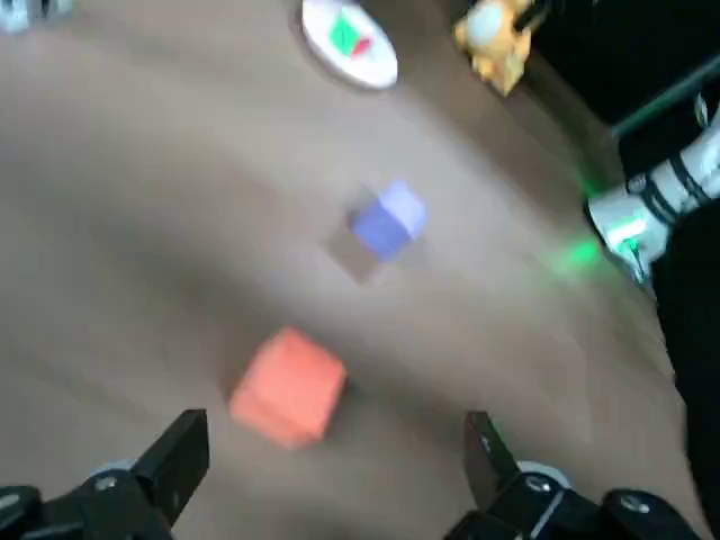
Give a pixel on the orange block, and its distance along the optical axis in inches.

(288,386), 13.3 in

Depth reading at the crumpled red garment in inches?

No crumpled red garment in this image.

